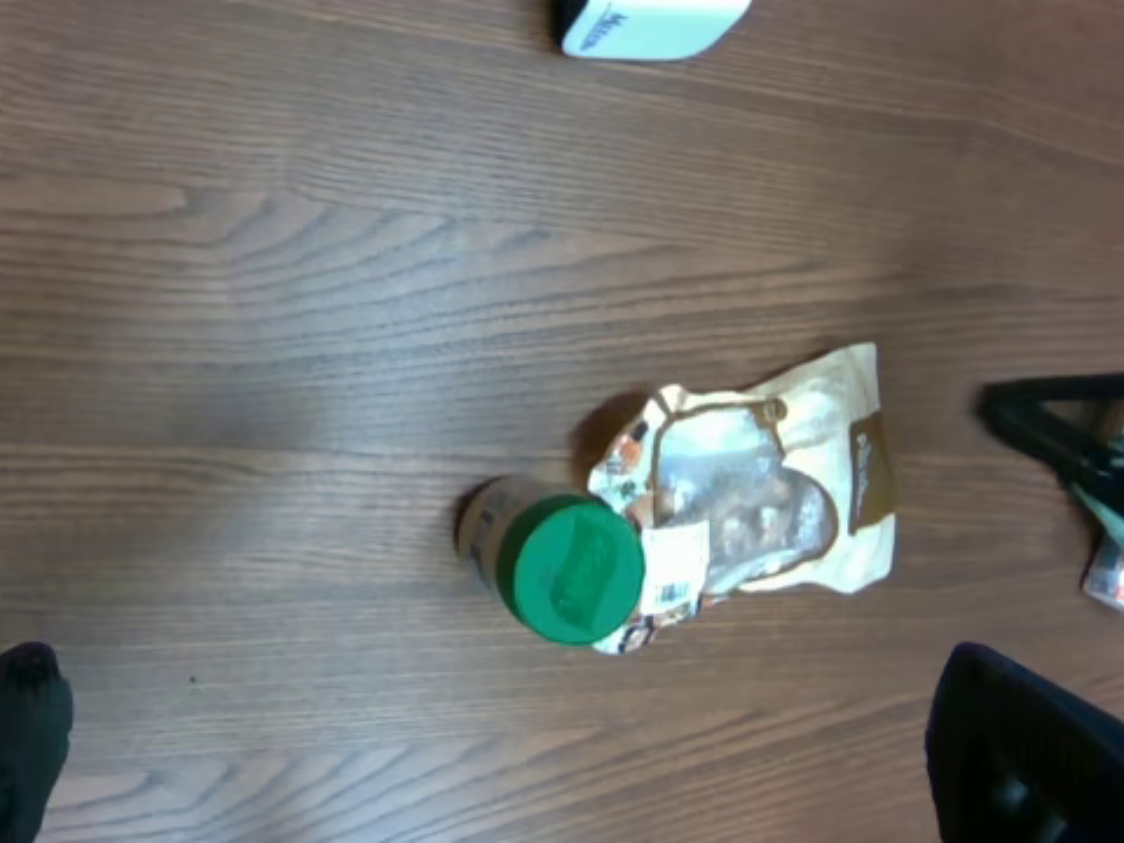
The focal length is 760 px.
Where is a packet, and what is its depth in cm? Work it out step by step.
Location: (745, 476)
Edges: (712, 393), (754, 587)
Apparent size = √((754 − 712)² + (587 − 393)²) = 198 px
Physical size ≈ 12.3 cm
Distance from the camera = focal length × physical size / apparent size = 760 × 12.3 / 198 = 47.2 cm
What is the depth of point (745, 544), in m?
0.45
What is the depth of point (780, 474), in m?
0.47
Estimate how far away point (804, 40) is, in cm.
45.1
